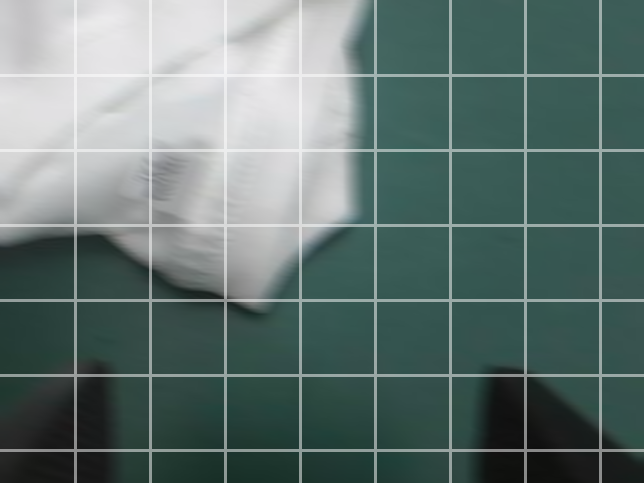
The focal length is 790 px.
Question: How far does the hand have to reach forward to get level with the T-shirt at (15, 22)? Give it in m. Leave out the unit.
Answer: 0.130

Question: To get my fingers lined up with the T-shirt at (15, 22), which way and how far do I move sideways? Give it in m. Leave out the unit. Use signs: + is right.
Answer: -0.079

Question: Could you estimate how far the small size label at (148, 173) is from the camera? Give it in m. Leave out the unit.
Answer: 0.186

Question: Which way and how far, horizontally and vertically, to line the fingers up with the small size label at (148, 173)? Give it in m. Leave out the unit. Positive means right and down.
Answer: [-0.034, -0.016]

